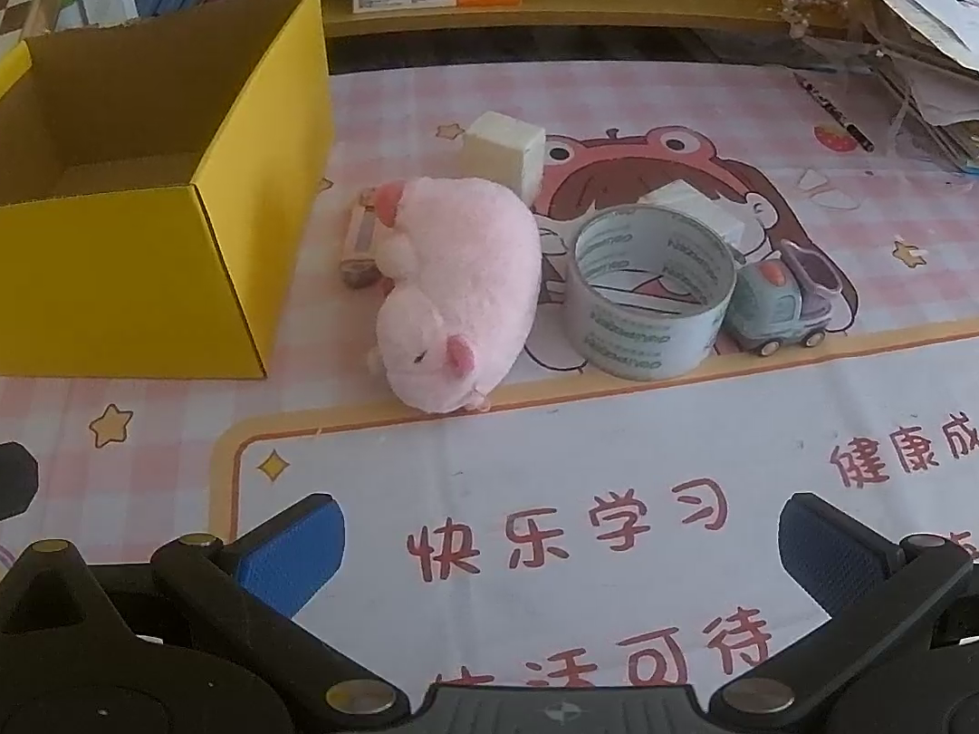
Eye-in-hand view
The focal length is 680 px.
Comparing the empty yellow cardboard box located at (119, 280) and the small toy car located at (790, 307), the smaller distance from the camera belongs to the empty yellow cardboard box.
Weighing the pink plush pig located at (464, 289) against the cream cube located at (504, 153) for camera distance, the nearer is the pink plush pig.
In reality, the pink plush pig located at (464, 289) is 6.5 cm wide.
